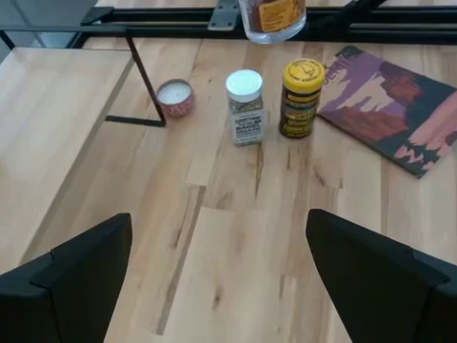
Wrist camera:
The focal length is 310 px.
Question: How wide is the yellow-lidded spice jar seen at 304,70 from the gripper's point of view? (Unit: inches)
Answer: 1.7 inches

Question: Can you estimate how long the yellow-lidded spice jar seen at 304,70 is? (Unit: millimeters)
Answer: 108 millimeters

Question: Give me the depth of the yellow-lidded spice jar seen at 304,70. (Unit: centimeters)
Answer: 37.0 centimeters

